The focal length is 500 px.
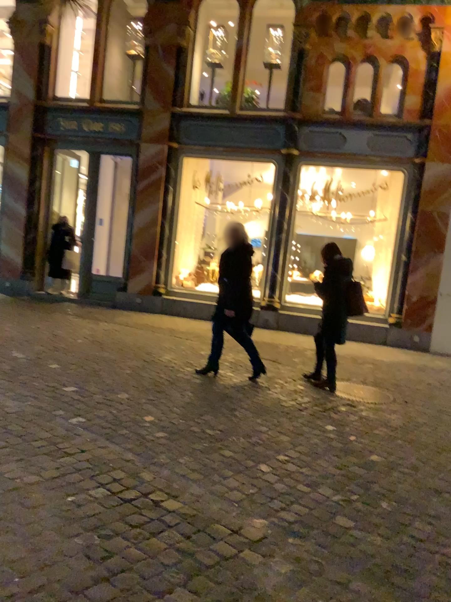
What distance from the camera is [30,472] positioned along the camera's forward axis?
263 cm

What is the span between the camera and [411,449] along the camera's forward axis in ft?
11.6

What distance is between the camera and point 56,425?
10.9ft

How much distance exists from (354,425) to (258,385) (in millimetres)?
1101

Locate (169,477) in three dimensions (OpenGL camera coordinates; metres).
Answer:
(-0.31, -1.02, -2.78)

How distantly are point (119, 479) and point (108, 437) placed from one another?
591 millimetres

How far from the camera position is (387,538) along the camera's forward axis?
239 cm

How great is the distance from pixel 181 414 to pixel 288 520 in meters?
1.52

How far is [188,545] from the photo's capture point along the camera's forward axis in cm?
216

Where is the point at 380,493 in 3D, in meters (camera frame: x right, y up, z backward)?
(0.88, -1.13, -2.83)

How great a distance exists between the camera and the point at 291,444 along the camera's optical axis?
341 cm

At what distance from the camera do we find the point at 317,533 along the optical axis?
2.38 metres

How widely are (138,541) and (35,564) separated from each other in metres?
0.42

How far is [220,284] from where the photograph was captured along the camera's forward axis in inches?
189

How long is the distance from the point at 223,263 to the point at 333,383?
162 centimetres

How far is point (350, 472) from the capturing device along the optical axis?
3053 millimetres

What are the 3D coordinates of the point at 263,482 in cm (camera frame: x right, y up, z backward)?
(22, -107, -284)
